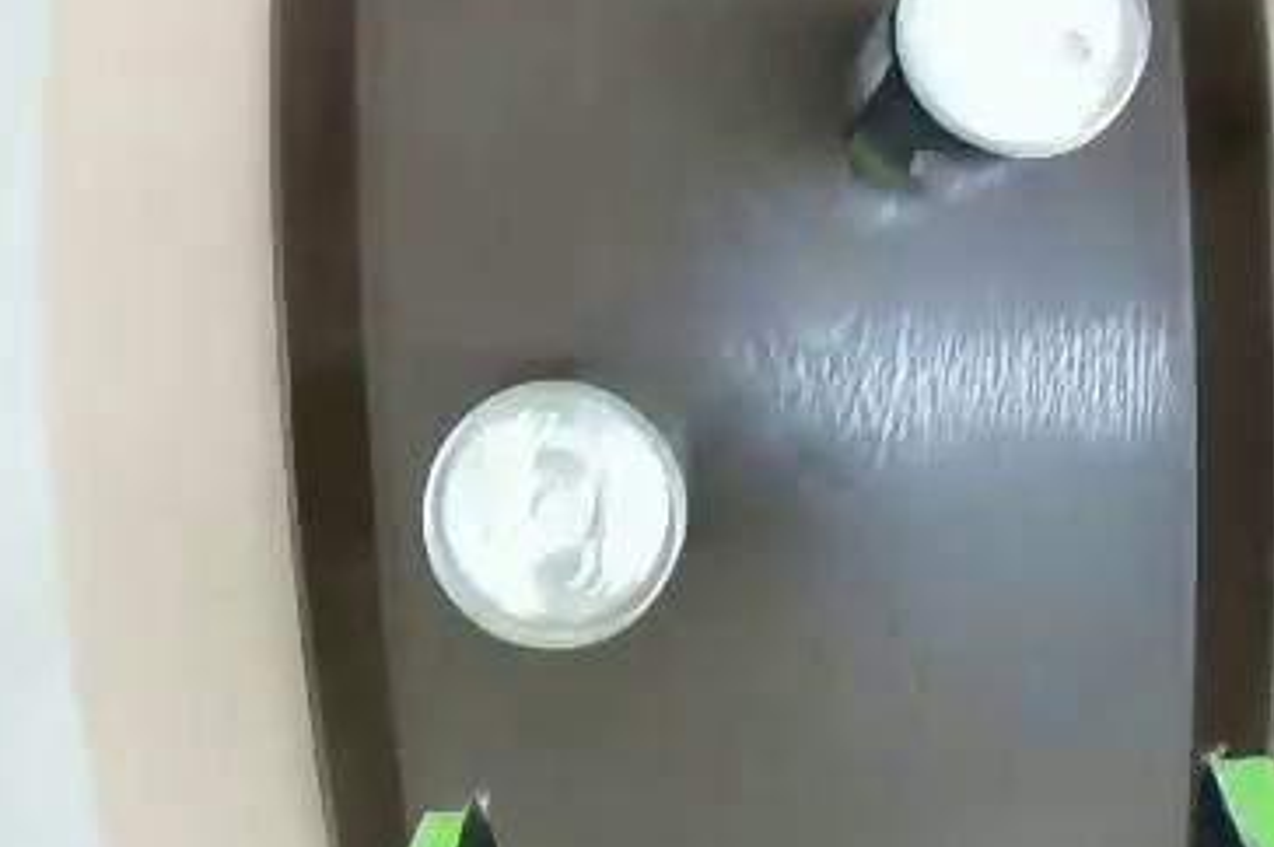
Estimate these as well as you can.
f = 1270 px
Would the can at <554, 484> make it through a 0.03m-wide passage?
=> nope
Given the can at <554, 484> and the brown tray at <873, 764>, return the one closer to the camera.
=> the can
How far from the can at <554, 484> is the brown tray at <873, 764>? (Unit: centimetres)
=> around 17.8cm
